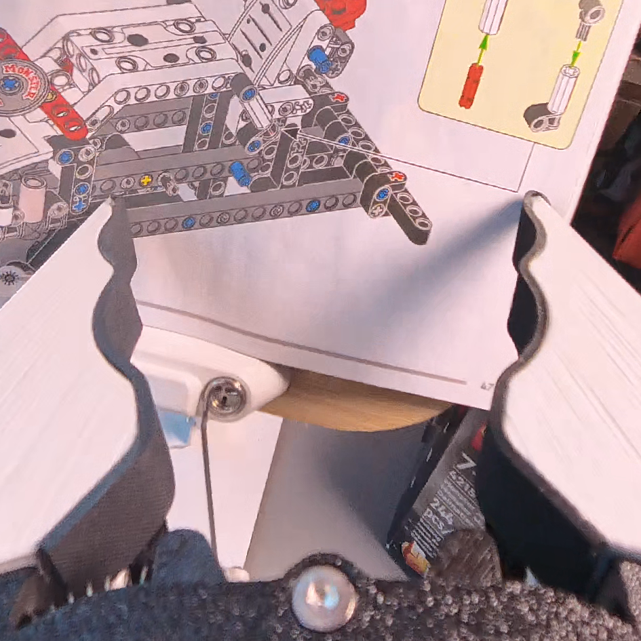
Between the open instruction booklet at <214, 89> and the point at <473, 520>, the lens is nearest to the open instruction booklet at <214, 89>.
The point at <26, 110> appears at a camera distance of 13.5 cm.
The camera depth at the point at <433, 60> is 12.2 cm.
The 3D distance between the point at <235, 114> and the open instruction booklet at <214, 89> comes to 0.8 cm.
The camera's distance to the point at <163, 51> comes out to 12.7 cm.
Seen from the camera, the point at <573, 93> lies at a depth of 12.0 cm.
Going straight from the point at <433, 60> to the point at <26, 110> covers 10.4 cm.
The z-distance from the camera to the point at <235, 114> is 13.0 cm.
